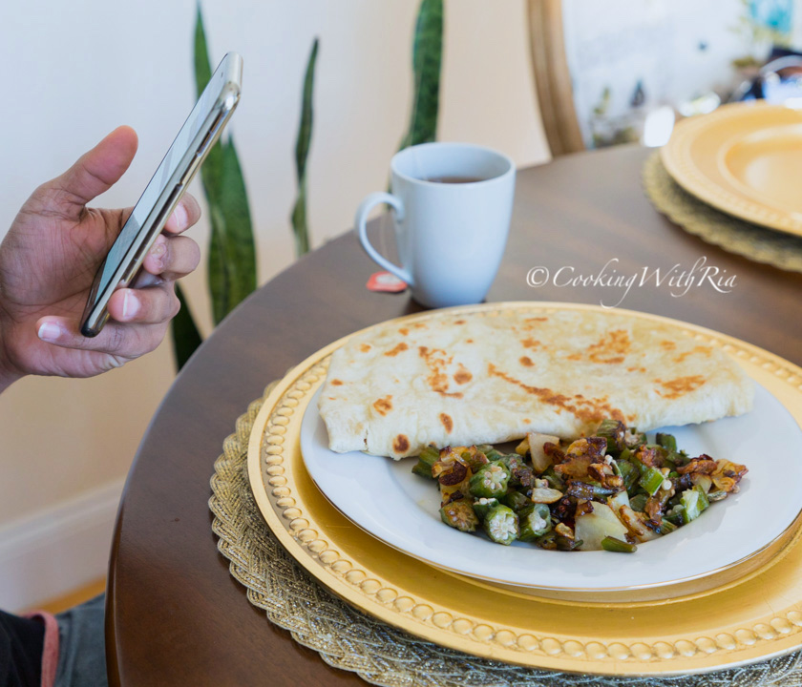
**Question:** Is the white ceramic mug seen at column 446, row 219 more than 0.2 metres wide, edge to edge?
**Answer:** Nope.

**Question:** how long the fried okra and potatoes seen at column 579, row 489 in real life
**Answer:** 0.147 metres.

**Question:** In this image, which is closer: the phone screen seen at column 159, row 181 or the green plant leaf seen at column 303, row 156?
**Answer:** The phone screen.

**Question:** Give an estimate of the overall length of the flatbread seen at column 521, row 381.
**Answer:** 0.215 metres.

